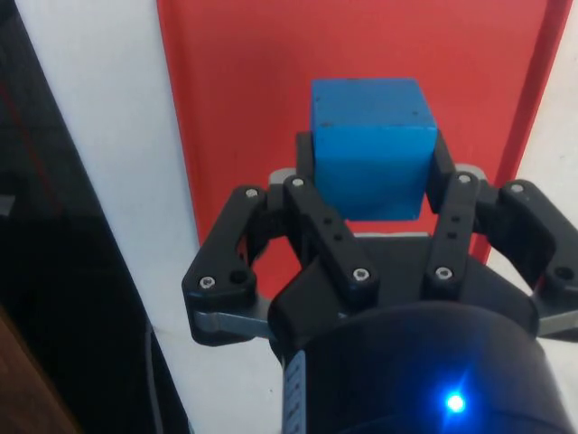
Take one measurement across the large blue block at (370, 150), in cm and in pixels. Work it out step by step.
Real size ~ 4.3 cm
Opposite edges: (313, 150), (433, 150)
Apparent size = 433 - 313 = 120 px
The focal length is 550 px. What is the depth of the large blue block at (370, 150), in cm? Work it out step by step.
Depth = focal length * real size / apparent size = 550 * 4.3 / 120 = 19.7 cm
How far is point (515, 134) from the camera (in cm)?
41.8
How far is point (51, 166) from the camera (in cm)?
148.2
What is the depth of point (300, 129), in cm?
42.6
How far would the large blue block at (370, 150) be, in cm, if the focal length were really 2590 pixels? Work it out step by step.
Depth = focal length * real size / apparent size = 2590 * 4.3 / 120 = 92.8 cm
